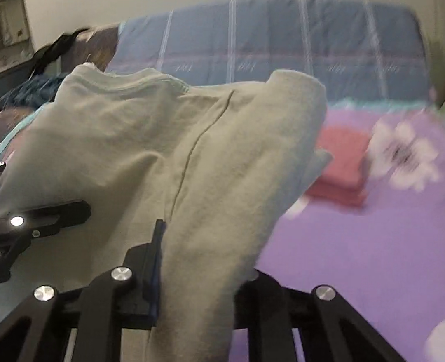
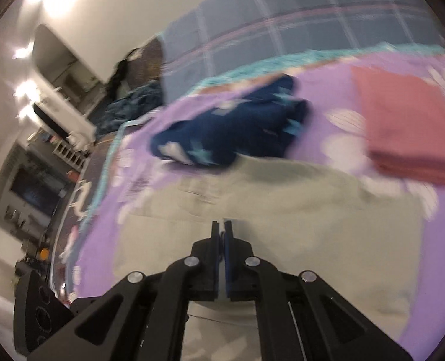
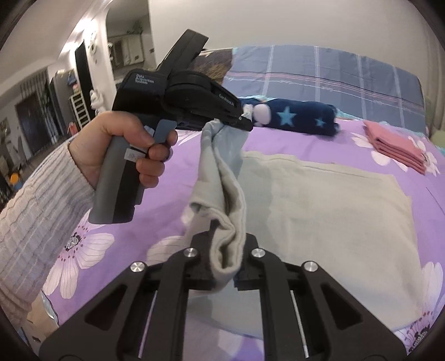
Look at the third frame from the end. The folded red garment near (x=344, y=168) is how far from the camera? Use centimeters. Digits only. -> 37.7
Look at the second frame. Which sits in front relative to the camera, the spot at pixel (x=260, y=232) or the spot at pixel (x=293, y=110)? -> spot at pixel (x=260, y=232)
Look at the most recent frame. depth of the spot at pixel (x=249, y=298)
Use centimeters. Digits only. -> 13.4
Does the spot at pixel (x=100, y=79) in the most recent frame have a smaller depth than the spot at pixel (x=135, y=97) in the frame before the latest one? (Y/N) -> N
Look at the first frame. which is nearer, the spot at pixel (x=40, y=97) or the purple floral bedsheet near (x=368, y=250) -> purple floral bedsheet near (x=368, y=250)
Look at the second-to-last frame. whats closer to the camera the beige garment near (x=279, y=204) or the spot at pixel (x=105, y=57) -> beige garment near (x=279, y=204)
